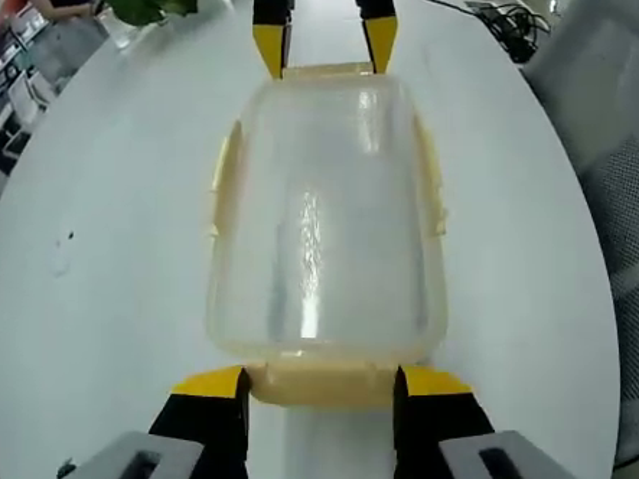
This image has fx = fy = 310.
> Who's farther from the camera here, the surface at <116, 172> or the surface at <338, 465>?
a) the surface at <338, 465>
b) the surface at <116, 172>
b
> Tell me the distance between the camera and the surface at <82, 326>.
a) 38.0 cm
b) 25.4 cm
b
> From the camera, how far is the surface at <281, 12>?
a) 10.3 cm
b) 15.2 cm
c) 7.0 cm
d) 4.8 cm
b
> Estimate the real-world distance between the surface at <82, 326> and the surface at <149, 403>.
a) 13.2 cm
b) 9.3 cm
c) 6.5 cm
a
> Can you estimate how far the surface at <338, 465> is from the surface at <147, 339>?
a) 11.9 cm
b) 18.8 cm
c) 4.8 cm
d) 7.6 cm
b
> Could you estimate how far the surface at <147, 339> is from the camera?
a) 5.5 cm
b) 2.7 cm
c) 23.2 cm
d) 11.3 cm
c
